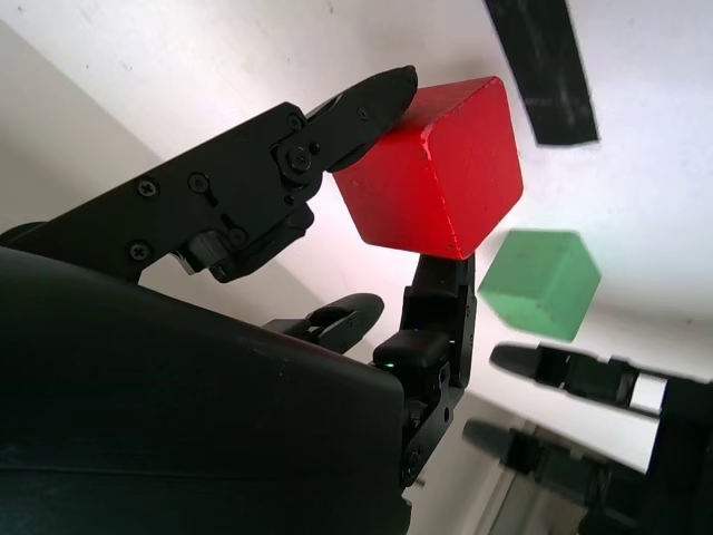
The white worktop at pixel x=635, y=167 is how far from the camera in mm? Roughly 189 millimeters.
What is the depth value of the spot at x=174, y=127 in mm? Roughly 487 millimeters.
I'd like the distance from the camera to the spot at x=609, y=289. [mm] Roughly 282 millimeters.
Which one's nearer, the spot at x=9, y=167 or the spot at x=603, y=215? The spot at x=603, y=215.
I'd like the distance from the camera to the spot at x=30, y=142. [mm] Roughly 620 millimeters.
Judging from the image, how far is the spot at x=359, y=253 from the white worktop at pixel x=635, y=167 in mm? Roughly 349 millimeters.
Compare the spot at x=359, y=253 with the spot at x=520, y=397: which one is closer to the camera? The spot at x=359, y=253.
Quick check: how far is the spot at x=603, y=215 from the spot at x=30, y=142 in mm? Roughly 736 millimeters.
